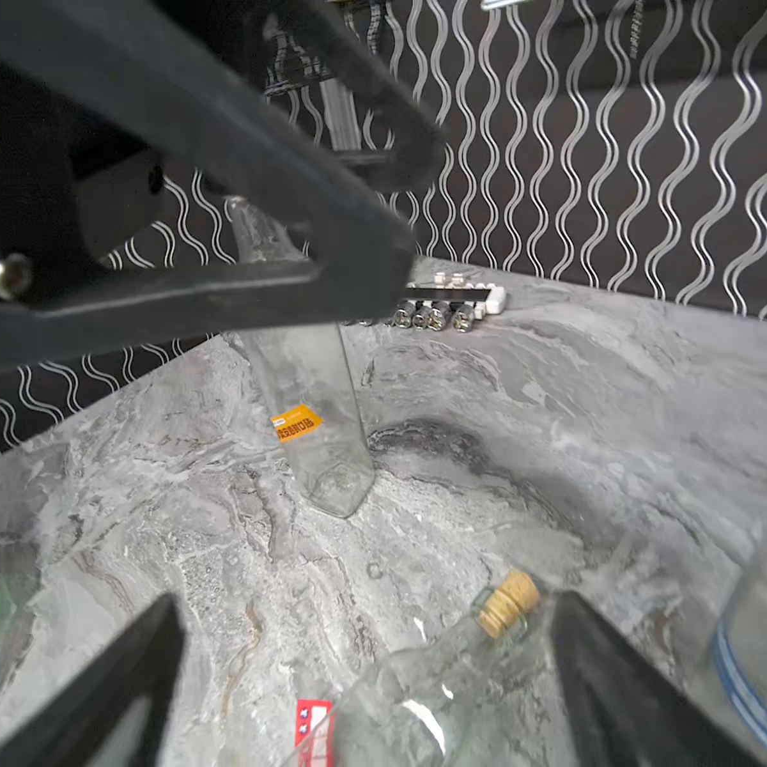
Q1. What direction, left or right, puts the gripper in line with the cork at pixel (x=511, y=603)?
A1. Right

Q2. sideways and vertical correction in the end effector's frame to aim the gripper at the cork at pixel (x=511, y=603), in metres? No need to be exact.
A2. 0.08m right, 0.13m down

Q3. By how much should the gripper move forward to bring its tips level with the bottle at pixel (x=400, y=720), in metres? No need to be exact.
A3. 0.07m

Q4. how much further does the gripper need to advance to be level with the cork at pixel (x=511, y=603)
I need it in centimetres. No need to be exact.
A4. 11cm

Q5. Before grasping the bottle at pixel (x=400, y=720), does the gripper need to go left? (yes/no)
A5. No

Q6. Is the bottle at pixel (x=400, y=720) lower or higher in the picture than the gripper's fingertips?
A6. Lower

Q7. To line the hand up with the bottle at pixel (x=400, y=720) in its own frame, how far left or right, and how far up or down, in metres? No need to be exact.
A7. 0.02m right, 0.19m down

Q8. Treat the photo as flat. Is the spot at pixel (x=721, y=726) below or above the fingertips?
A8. Below

